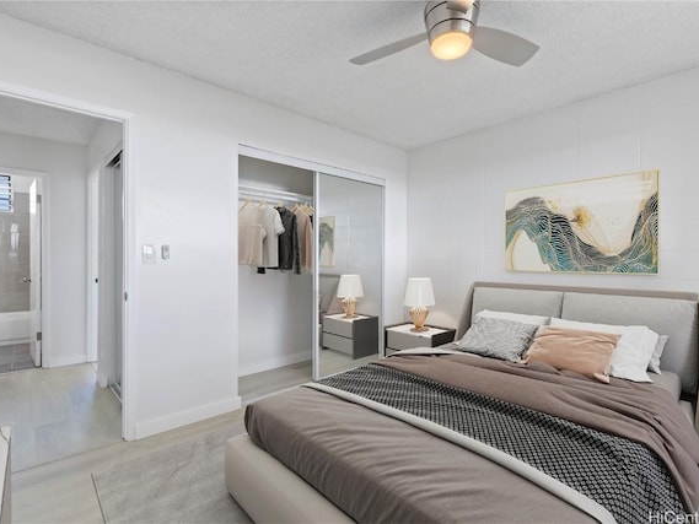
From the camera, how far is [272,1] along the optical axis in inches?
78.9

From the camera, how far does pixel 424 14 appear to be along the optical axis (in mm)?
1914

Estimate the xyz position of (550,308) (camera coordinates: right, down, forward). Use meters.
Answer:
(1.67, 0.39, 3.08)

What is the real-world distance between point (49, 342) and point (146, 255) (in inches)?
101

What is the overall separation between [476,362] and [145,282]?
2.30 metres

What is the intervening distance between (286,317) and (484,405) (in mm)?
2859

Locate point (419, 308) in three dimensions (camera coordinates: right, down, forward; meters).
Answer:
(0.74, 0.49, 3.96)

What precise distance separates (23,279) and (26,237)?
0.50 m

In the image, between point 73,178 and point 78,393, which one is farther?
point 73,178

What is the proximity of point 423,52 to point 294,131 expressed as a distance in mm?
1436

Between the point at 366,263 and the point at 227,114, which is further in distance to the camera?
the point at 366,263

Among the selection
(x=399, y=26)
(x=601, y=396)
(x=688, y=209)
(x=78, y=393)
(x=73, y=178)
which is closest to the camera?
(x=601, y=396)

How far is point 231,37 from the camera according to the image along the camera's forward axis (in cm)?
234

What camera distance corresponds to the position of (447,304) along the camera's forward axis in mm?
4094

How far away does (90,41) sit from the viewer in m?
2.40

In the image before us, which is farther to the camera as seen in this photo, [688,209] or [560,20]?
[688,209]

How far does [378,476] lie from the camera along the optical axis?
51.2 inches

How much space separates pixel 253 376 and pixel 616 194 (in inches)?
144

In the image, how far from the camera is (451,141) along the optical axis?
4.10m

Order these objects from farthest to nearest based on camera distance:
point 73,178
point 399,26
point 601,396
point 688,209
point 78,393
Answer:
point 73,178
point 78,393
point 688,209
point 399,26
point 601,396

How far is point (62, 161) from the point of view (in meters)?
4.29

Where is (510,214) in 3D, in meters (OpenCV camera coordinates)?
(1.53, -0.45, 3.55)

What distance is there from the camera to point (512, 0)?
1.93 meters
